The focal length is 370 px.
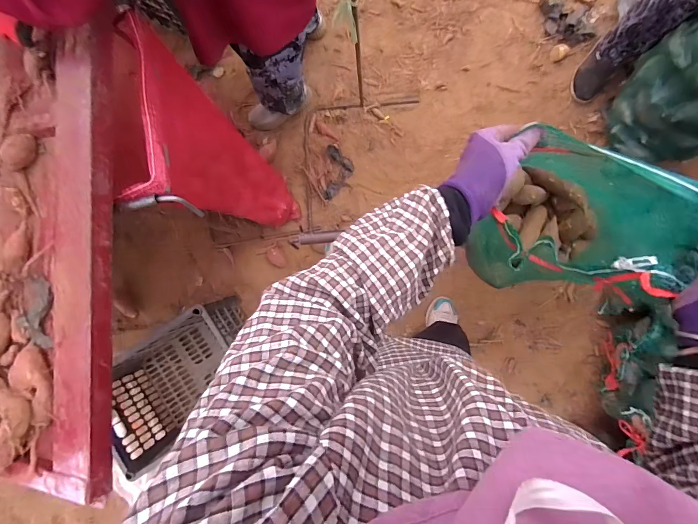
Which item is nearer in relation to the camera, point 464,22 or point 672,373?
point 672,373

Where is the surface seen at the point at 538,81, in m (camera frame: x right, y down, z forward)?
(0.676, -0.647, 1.283)

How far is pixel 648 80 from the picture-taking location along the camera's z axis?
3.358 feet

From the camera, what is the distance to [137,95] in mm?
675

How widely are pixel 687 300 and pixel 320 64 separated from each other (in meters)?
1.402

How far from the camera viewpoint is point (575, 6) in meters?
1.303

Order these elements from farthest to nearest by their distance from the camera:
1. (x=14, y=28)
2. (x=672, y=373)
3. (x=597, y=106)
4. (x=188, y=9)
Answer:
(x=597, y=106) > (x=188, y=9) > (x=14, y=28) > (x=672, y=373)

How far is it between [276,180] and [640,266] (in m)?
1.094

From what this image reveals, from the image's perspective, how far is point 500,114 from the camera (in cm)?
132.2

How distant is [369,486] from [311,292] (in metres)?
0.180

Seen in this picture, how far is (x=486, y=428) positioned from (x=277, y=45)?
1.003m

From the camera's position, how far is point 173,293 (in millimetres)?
1479

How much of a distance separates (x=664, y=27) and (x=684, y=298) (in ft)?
3.548

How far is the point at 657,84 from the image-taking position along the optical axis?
1002 millimetres

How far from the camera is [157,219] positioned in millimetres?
1363

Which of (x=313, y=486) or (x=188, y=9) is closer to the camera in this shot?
(x=313, y=486)

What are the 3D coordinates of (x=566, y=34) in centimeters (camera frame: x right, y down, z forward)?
(80.3, -84.3, 132.1)

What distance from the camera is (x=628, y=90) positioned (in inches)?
43.95

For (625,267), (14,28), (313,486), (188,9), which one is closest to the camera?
(313,486)

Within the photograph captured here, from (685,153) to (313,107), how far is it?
48.20 inches

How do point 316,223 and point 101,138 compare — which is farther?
point 316,223

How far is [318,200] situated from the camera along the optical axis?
4.458 ft

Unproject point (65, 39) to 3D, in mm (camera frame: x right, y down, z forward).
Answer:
(-491, -386, 634)
